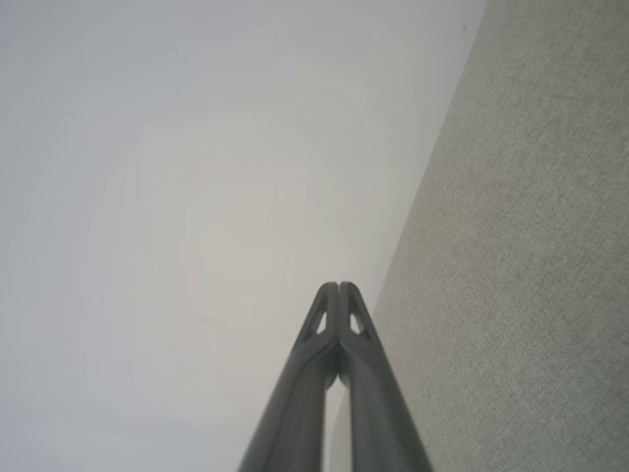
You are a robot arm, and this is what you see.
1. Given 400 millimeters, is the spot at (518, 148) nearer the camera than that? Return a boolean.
true
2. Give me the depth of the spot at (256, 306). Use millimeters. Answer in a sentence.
Along the camera's viewing axis, the spot at (256, 306) is 628 millimeters out.
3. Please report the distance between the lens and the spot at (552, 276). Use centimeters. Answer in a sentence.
The spot at (552, 276) lies at roughly 15.4 centimeters from the camera.
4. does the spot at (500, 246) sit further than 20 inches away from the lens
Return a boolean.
false
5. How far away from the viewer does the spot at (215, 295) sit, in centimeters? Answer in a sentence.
From where the picture was taken, the spot at (215, 295) is about 62.4 centimeters away.
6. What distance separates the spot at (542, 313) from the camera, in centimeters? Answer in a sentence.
Along the camera's viewing axis, the spot at (542, 313) is 15.5 centimeters out.
